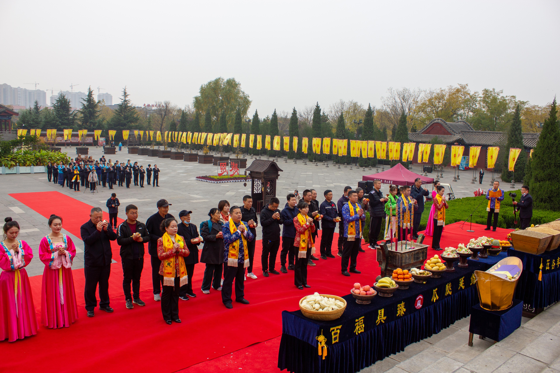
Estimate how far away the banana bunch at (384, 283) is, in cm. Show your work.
Endpoints: (375, 284), (396, 285)
True size ≈ 26.0 cm
Apparent size = sqrt((396 - 375)^2 + (285 - 284)^2) = 21 px
Focal length ≈ 380 px
Distance = focal length * true size / apparent size = 380 * 26.0 / 21 = 470.5 cm
